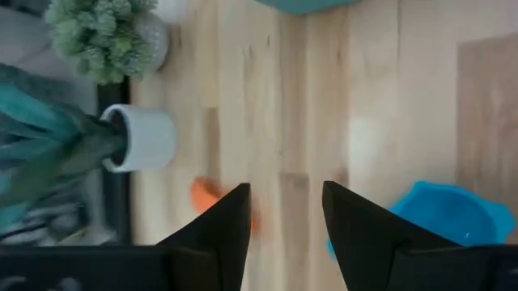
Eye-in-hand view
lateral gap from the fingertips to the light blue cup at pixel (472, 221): Right by 14.7 cm
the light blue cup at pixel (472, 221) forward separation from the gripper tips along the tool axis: 6.7 cm
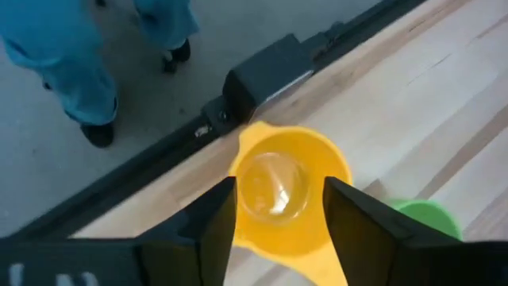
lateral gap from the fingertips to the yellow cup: Right by 1.1 cm
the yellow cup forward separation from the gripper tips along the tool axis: 7.7 cm
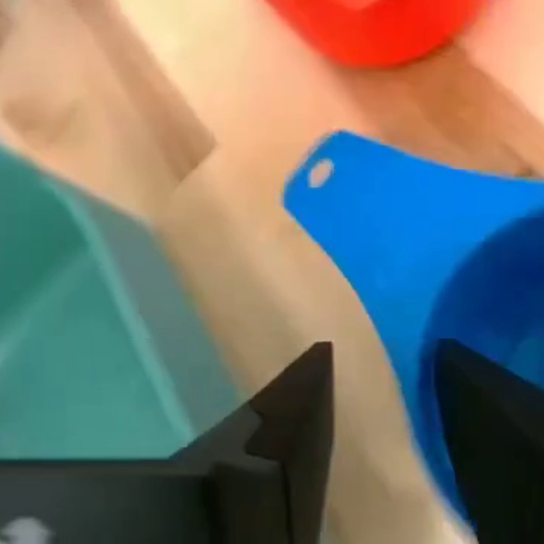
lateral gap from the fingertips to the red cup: Left by 0.1 cm
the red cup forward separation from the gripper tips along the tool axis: 6.8 cm
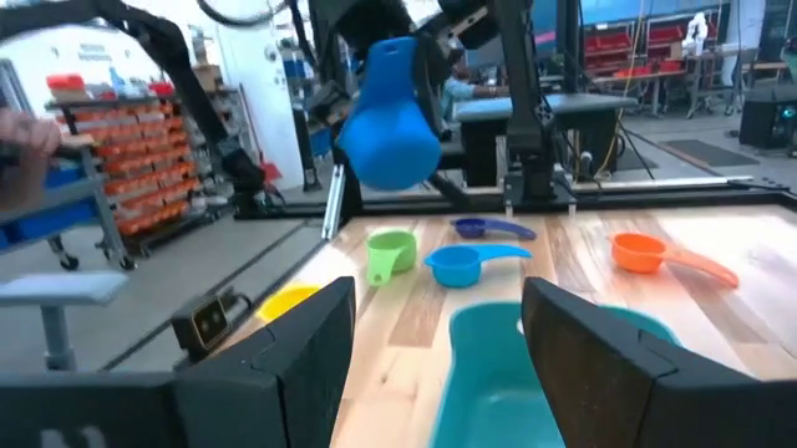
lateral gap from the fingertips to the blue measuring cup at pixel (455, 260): Right by 5.6 cm
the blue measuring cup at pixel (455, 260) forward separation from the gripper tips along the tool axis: 38.6 cm
